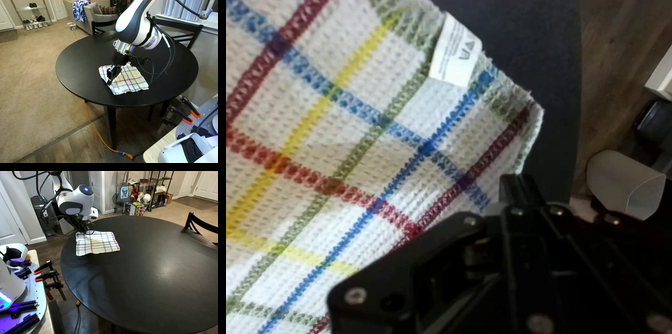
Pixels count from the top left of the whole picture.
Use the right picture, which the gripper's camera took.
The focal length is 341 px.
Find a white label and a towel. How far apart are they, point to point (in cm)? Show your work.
White label: pixel (456, 51), depth ≈ 17.0 cm
Towel: pixel (312, 153), depth ≈ 16.0 cm
Offset in the image plane ≈ 8.5 cm
Depth offset = 17.0 - 16.0 = 1.0 cm
Total distance = √(offset in the image plane² + depth offset²) = √(8.5² + 1.0²) = 8.6 cm
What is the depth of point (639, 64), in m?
1.298
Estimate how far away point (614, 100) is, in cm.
133.6
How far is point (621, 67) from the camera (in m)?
1.260
